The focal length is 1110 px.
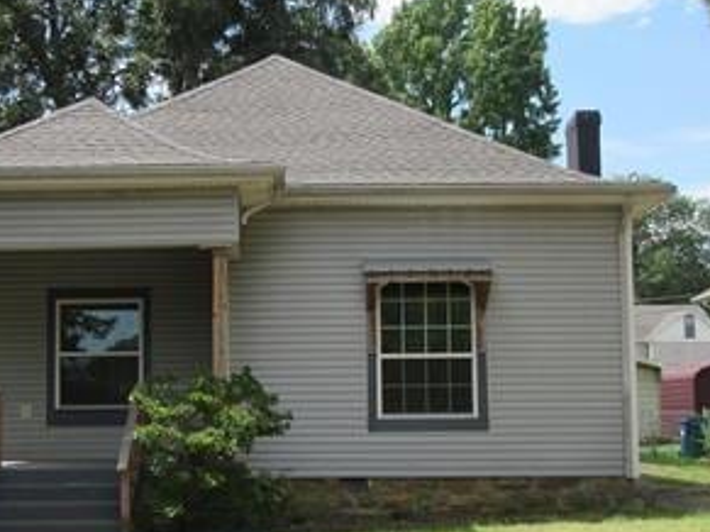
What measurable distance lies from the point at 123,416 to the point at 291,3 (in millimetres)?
14649

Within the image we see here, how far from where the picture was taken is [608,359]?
12.6 meters

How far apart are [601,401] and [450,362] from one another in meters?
1.74

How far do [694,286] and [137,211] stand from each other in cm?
6830

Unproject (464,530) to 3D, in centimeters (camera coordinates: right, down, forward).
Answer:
(110, 265, 1100)

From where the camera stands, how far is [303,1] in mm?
25611

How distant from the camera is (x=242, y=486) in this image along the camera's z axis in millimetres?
10606

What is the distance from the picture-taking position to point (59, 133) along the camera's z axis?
11860 millimetres

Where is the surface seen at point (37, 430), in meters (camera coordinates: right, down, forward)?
(-3.81, 1.97, 13.03)

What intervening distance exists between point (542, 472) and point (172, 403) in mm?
4388

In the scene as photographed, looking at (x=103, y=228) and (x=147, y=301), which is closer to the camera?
(x=103, y=228)

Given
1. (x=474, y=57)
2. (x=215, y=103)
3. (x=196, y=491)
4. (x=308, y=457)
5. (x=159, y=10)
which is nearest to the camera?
(x=196, y=491)

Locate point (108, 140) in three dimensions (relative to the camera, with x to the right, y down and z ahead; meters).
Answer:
(-2.58, -1.31, 11.62)

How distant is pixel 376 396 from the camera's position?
1242 centimetres

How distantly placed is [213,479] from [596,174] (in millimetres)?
7662

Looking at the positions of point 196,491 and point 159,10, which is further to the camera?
point 159,10

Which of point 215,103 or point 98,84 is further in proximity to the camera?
point 98,84

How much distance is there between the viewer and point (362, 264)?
12542mm

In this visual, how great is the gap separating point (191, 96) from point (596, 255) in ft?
19.5

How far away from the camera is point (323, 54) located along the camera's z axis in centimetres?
2566

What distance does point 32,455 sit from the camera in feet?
42.7

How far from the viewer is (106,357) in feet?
43.5

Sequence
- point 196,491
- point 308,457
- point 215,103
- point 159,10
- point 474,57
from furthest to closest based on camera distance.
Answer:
point 474,57 > point 159,10 > point 215,103 > point 308,457 > point 196,491
